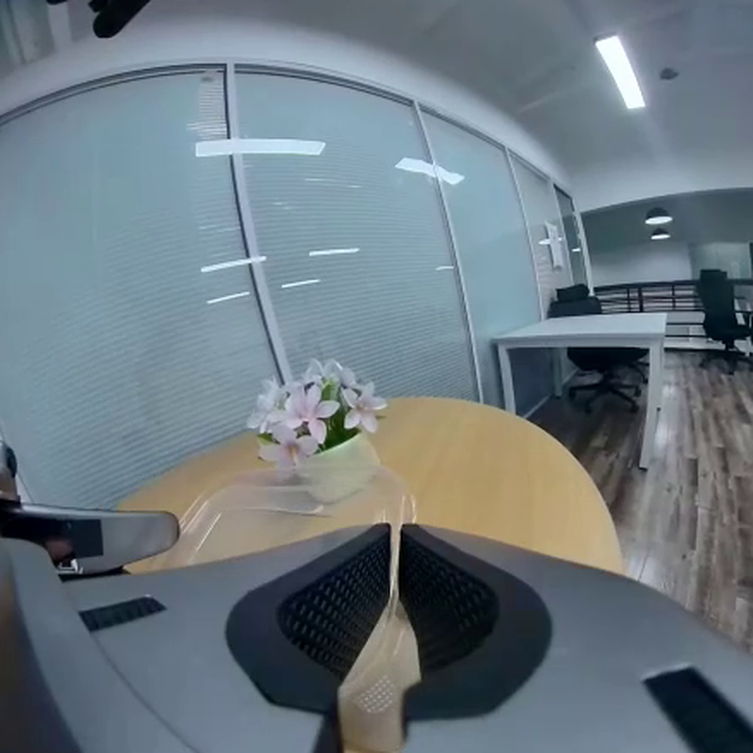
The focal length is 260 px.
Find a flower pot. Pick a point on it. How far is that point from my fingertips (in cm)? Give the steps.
Where the fingertips would meet: pixel (385, 518), depth ≈ 10.7 cm
Flower pot: pixel (334, 473), depth ≈ 34.9 cm
Forward = object depth - fingertip depth = 34.9 - 10.7 = 24.2 cm
Right of the fingertips ≈ -8.7 cm
Down from the fingertips ≈ 5.5 cm
Distance = √(forward² + right² + down²) = √(24.2² + (-8.7)² + 5.5²) = 26.3 cm
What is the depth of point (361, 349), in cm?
109.5
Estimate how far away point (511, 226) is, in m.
1.70
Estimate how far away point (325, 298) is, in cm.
97.3
